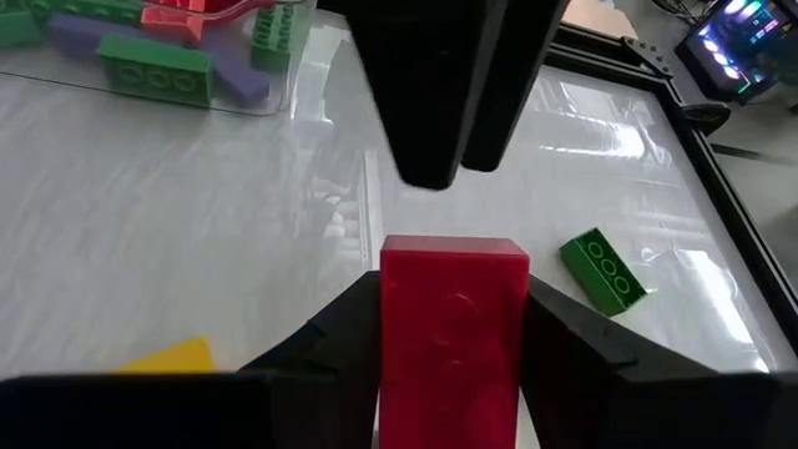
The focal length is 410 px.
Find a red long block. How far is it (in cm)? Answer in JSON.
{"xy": [453, 280], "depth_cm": 8.7}
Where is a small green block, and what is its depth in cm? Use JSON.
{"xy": [614, 288], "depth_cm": 30.6}
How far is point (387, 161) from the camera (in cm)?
32.6
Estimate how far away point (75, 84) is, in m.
0.272
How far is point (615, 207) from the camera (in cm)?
38.9
